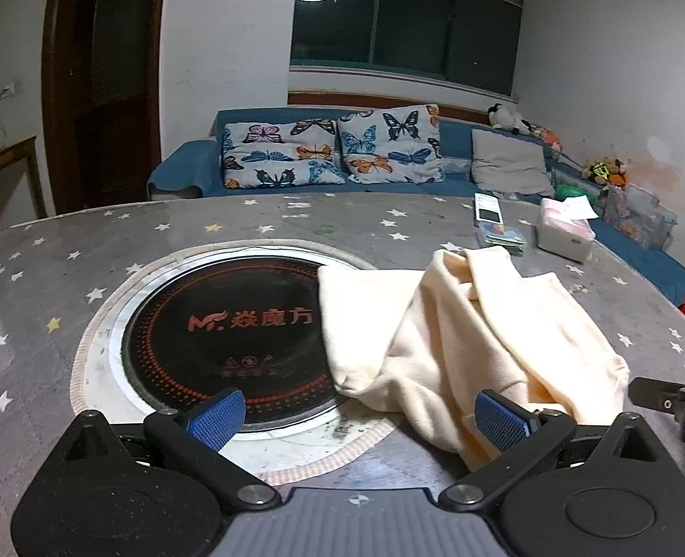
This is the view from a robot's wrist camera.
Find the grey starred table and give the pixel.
(117, 235)
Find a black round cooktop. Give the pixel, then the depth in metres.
(223, 332), 0.30 m
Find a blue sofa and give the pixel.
(350, 115)
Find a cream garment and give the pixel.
(464, 332)
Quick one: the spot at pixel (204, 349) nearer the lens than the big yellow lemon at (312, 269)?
This photo doesn't show any big yellow lemon.
